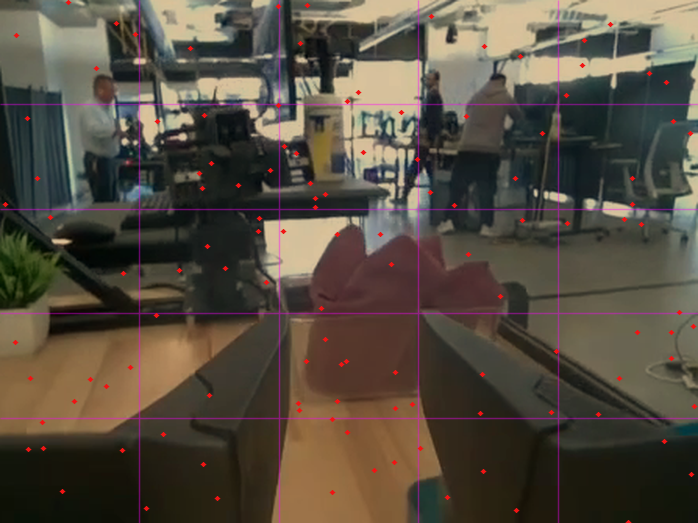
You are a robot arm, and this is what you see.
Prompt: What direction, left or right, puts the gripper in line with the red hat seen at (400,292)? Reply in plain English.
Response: With the gripper as reference, the red hat seen at (400,292) sits to the right.

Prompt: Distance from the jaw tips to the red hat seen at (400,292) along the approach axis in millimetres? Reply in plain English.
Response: The fingertips would draw level with the red hat seen at (400,292) after a forward move of 371 mm.

